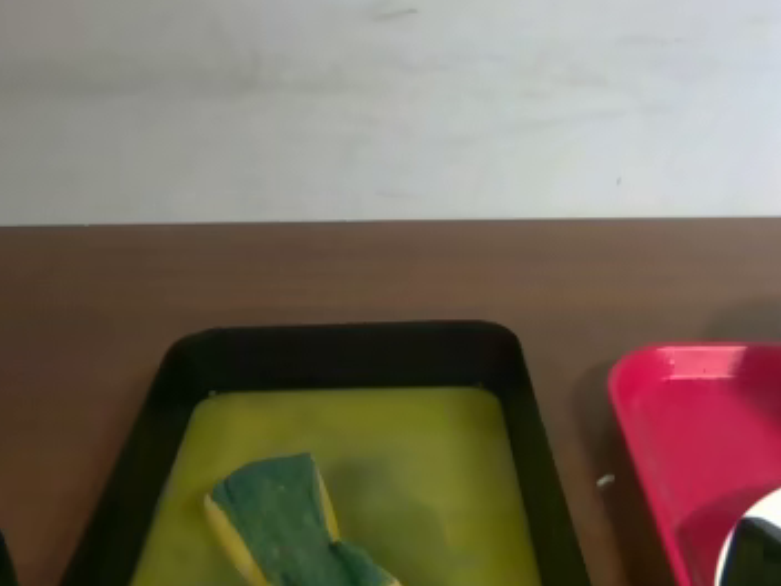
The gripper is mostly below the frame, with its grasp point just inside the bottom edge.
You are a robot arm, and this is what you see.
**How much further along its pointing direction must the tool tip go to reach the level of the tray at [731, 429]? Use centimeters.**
Approx. 23.1cm.

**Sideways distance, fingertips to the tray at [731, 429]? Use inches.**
Around 7.1in right.

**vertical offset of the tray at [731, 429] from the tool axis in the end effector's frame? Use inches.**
Move the gripper 5.7in down.

